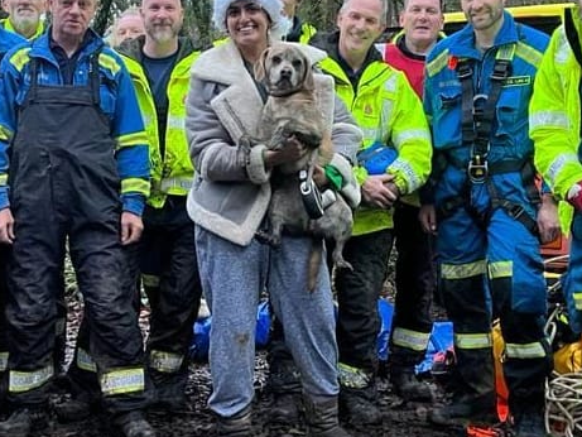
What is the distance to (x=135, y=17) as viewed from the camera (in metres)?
5.34

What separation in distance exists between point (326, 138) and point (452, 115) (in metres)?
0.88

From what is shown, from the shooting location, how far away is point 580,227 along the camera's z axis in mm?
3809

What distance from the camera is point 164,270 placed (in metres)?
4.81

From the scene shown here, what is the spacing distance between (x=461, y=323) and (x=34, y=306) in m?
2.02

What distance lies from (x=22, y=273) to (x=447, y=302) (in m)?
2.01

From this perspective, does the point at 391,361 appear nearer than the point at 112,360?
No

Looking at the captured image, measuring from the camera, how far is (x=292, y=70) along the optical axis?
362 centimetres

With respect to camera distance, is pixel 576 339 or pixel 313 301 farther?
pixel 576 339

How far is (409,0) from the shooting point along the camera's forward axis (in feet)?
16.6

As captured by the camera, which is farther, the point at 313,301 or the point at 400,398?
the point at 400,398

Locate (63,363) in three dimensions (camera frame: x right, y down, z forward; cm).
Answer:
(-132, 84, 541)

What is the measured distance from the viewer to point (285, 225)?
12.5ft

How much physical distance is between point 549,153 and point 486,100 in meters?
0.57

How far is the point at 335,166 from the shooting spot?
3.90 metres

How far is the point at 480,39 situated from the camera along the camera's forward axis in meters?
4.37

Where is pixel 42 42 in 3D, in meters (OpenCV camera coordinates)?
(-1.13, -0.80, 4.22)

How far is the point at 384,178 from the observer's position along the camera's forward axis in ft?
14.2

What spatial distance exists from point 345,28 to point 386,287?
386cm

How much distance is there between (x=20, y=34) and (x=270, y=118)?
7.63 feet

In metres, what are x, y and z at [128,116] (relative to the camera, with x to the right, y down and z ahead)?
(-0.77, -0.48, 4.39)
